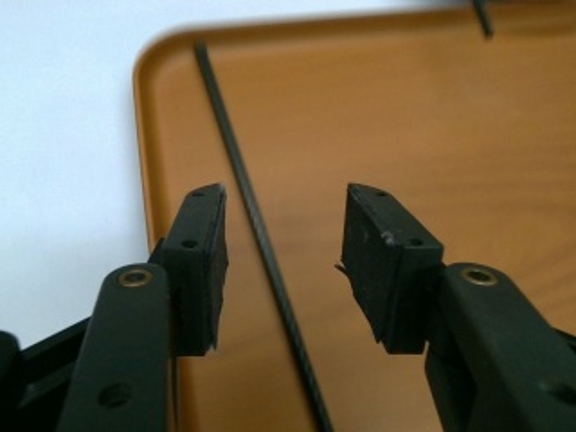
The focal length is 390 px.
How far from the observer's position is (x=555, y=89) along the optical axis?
0.234m

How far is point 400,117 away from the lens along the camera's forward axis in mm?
206

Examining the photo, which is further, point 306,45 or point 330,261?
point 306,45

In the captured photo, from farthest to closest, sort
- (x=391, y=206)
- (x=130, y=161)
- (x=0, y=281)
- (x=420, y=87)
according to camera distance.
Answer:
(x=420, y=87) → (x=130, y=161) → (x=0, y=281) → (x=391, y=206)

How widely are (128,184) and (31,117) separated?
5.9 cm

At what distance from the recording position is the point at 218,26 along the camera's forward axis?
204 mm

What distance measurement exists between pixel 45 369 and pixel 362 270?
0.217 feet

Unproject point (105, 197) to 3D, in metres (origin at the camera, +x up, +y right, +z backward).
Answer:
(0.008, -0.081, -0.168)

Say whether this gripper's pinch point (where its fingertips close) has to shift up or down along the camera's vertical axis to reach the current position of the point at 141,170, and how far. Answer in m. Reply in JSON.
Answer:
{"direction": "up", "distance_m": 0.022}

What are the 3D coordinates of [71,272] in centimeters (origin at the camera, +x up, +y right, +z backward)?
(-2.3, -8.7, -15.1)

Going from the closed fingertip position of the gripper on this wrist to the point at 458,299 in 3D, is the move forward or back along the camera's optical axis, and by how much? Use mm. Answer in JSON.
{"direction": "back", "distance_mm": 43}

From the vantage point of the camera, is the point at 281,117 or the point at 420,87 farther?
the point at 420,87

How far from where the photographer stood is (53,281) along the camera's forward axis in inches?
5.80

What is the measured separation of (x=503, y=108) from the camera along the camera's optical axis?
221 mm

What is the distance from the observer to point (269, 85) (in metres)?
0.201

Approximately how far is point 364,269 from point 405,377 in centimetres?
7.9

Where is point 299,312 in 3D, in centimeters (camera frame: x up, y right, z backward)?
(-3.7, 0.4, -15.3)

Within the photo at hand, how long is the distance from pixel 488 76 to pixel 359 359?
0.180 m

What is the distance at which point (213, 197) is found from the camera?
0.097m

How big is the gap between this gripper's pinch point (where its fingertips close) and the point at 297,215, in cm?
5.9

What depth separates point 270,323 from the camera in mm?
149

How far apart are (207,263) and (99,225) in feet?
0.352

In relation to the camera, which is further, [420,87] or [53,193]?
[420,87]

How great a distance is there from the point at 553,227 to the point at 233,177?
5.95 inches

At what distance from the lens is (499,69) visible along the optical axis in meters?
0.235

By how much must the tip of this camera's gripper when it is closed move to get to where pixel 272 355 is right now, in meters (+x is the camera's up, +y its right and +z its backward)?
(-0.049, -0.008, -0.032)

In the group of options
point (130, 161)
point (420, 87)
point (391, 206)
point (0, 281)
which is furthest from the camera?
point (420, 87)
